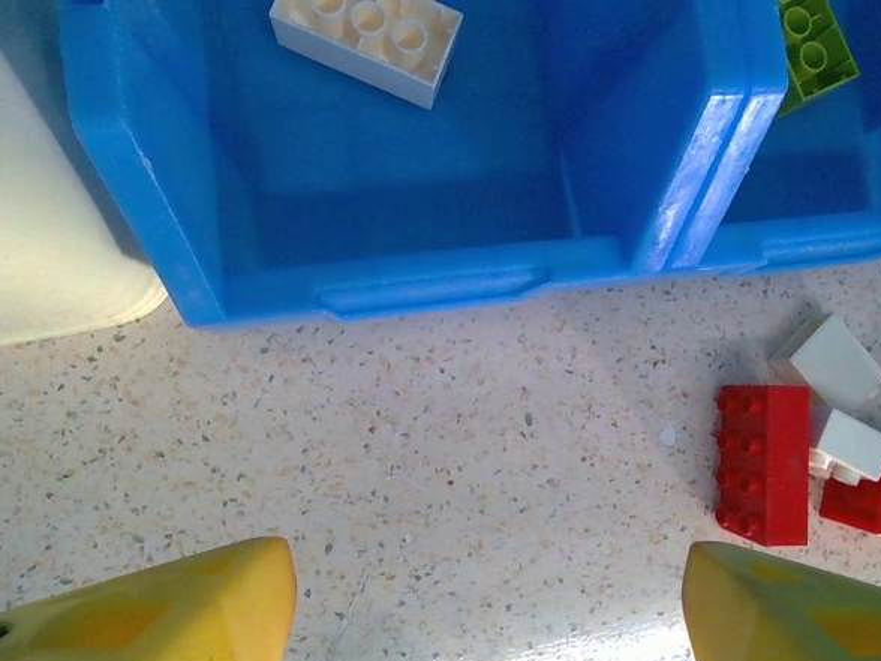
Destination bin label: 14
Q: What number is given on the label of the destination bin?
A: The destination bin is labelled 14.
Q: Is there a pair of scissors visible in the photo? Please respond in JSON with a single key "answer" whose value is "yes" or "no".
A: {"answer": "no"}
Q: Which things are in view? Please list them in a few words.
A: Toy bricks, blue bins, yellow gripper fingers, speckled surface
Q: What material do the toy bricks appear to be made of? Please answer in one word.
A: Plastic
Q: Where does the cream-white brick @ (367, 42) sit relative to the end effector, in its frame, along all three axes? (Unit: millimetres)
A: 46 to the left, then 80 up, then 174 forward
